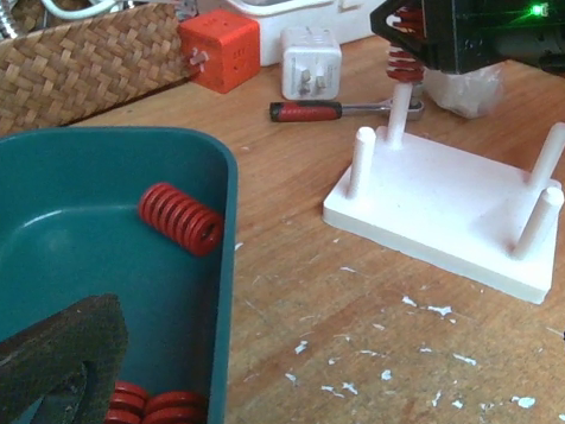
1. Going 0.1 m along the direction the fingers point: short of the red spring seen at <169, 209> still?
Yes
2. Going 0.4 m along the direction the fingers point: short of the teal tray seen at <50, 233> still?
No
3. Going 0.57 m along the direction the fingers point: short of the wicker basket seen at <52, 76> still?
No
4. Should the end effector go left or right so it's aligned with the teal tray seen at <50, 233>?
left
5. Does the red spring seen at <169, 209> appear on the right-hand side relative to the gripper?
No
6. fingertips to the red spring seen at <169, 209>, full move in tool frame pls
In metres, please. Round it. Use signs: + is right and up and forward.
(-0.11, -0.09, 0.18)
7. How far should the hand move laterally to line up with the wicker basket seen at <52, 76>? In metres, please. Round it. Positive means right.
-0.23
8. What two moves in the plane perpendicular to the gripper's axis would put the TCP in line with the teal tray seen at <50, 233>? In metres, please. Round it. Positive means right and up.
(-0.20, -0.11)
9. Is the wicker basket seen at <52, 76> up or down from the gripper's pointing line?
down
